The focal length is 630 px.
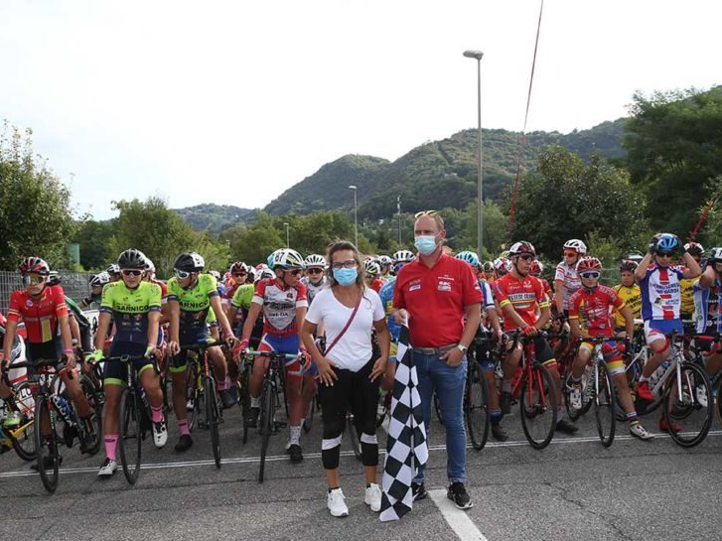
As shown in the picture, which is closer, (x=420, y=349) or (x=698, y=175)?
(x=420, y=349)

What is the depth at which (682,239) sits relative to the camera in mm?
34151

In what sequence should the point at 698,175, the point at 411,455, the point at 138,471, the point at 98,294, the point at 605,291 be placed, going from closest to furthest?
the point at 411,455 < the point at 138,471 < the point at 605,291 < the point at 98,294 < the point at 698,175

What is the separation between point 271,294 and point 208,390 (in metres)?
1.28

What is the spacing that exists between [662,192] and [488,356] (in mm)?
37029

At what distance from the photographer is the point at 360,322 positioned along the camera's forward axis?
15.7 ft

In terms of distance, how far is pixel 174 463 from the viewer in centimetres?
627

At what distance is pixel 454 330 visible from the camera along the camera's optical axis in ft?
15.7

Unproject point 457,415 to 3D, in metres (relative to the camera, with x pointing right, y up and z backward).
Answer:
(0.73, -1.10, -4.77)

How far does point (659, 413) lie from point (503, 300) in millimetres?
2590

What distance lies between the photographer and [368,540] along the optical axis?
4.12m

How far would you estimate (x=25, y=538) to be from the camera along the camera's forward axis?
441cm

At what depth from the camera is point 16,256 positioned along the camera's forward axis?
69.1 feet

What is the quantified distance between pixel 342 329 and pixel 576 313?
363cm

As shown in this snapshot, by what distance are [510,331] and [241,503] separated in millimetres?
3536

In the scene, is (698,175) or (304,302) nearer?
(304,302)

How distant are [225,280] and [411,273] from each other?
9.78 m

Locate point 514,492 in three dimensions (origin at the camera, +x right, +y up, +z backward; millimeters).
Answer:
(1210, -1749, -4956)

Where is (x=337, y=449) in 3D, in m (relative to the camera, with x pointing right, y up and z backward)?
(-0.18, -1.34, -4.72)

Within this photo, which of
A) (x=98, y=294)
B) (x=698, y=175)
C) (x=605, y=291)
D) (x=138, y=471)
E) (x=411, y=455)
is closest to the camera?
(x=411, y=455)

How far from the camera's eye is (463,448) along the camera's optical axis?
15.7ft

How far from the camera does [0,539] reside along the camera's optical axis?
14.5 ft
